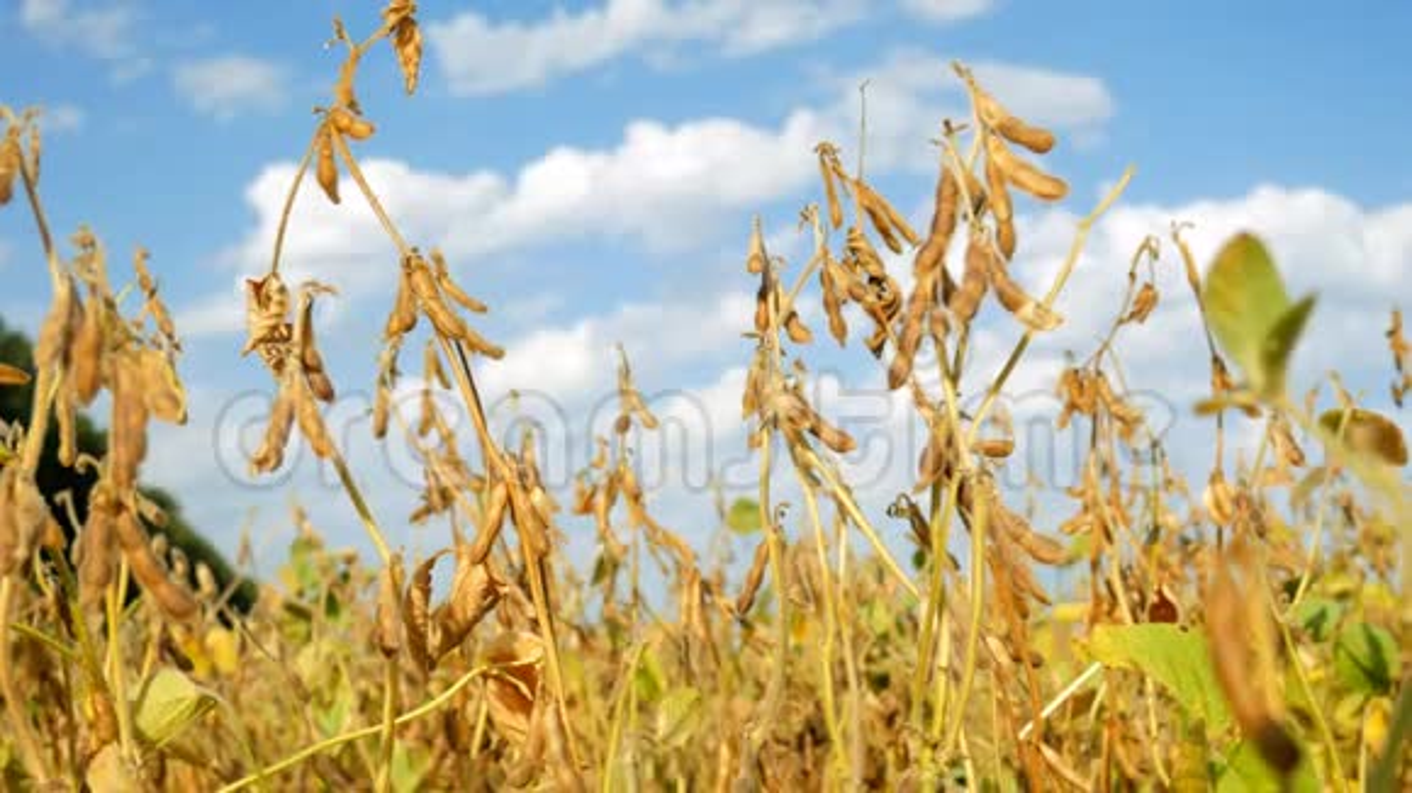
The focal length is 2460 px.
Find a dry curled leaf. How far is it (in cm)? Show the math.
Pixel: (514, 682)
Endpoints: (510, 740), (517, 633)
Size in pixels = √((517 − 510)² + (740 − 633)²) = 107 px
True size ≈ 4.8 cm
Distance = focal length × true size ÷ size in pixels = 2460 × 4.8 ÷ 107 = 110.4 cm
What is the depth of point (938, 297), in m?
0.94
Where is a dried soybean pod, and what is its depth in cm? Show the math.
Pixel: (911, 329)
Endpoints: (894, 390), (931, 273)
Size in pixels = √((931 − 894)² + (390 − 273)²) = 123 px
True size ≈ 4.7 cm
Distance = focal length × true size ÷ size in pixels = 2460 × 4.7 ÷ 123 = 94.0 cm
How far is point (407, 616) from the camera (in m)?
1.04
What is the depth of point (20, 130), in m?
0.97
